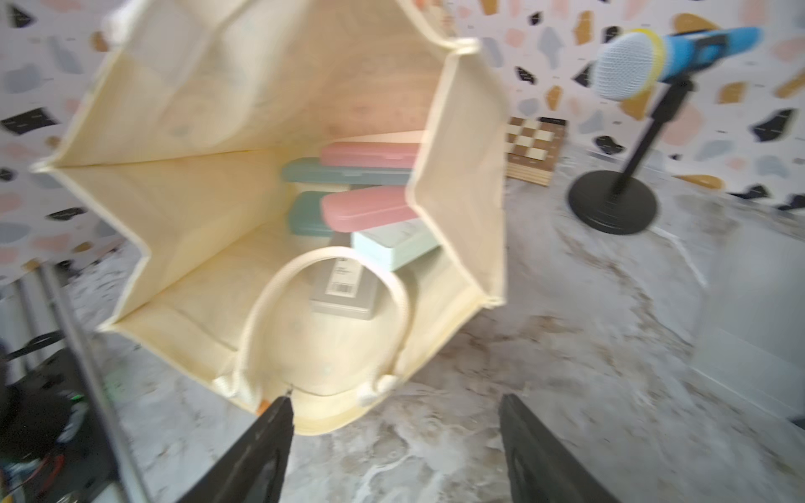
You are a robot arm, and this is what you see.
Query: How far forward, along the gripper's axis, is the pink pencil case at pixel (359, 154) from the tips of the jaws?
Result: 0.302 m
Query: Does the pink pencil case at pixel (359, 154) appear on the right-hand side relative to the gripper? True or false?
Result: false
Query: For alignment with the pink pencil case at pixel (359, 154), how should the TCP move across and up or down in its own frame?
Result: left by 0.050 m; up by 0.030 m
